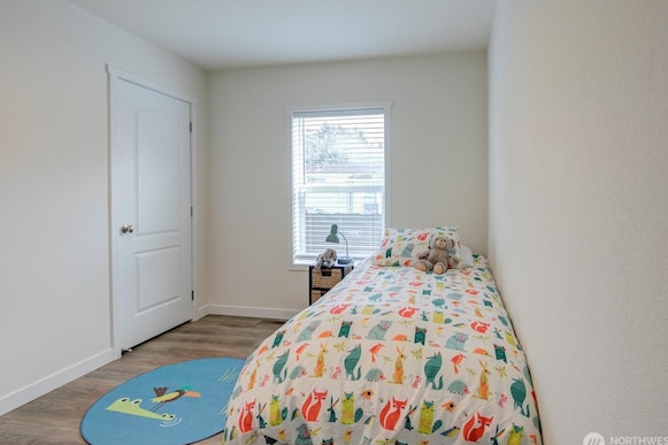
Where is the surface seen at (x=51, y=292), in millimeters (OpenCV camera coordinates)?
(-1774, 439, 2661)

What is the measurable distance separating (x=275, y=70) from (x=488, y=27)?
197 centimetres

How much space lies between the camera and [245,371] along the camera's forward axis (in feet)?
5.55

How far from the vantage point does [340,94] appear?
4.05m

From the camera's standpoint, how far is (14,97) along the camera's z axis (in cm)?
240

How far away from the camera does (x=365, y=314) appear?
172cm

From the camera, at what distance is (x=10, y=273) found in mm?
2404

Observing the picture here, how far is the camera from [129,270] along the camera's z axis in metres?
3.35

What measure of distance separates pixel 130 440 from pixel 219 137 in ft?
9.78

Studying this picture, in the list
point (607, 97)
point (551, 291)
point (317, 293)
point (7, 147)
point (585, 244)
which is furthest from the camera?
point (317, 293)

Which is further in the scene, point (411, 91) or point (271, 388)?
point (411, 91)

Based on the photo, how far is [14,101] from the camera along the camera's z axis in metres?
2.40

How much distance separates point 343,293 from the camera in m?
2.19

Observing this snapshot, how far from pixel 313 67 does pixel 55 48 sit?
2.16 meters

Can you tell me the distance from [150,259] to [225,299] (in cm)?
106

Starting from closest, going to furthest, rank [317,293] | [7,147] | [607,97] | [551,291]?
[607,97] → [551,291] → [7,147] → [317,293]

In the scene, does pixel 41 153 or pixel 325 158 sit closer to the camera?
pixel 41 153

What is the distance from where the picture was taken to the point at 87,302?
294 centimetres

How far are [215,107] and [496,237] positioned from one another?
298cm

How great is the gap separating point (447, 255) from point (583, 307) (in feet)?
7.03

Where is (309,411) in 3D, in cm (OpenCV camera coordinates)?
(-8, 62, 143)

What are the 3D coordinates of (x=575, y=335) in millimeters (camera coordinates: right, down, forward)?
(519, 242, 951)
